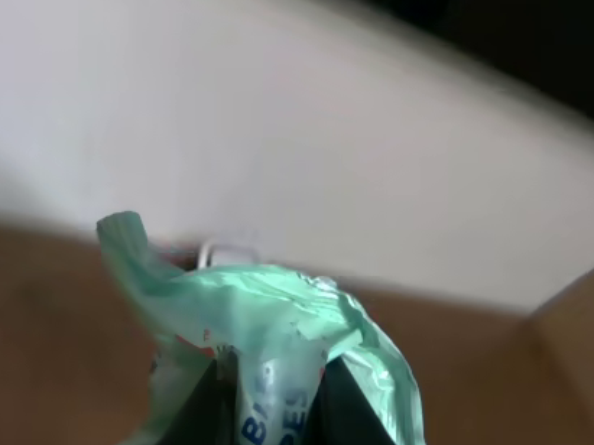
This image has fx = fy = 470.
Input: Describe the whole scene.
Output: A crinkled mint-green packet with some blue lettering is at the bottom of the view, between the dark fingers of a gripper. Behind it are a brown surface and a wide whitish area, both out of focus. The top right corner is very dark, and a small white object is partly hidden behind the packet.
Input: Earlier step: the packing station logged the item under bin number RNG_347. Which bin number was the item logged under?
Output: RNG_347
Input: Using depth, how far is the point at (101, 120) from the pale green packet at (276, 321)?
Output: They're about 44.3 cm apart.
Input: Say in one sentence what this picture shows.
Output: A gripper's dark fingers are at a crumpled, pale green plastic packet, with a blurry brown surface and a pale area behind it.
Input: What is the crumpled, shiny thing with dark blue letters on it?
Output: A pale green plastic packet
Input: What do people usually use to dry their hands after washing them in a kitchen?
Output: A towel
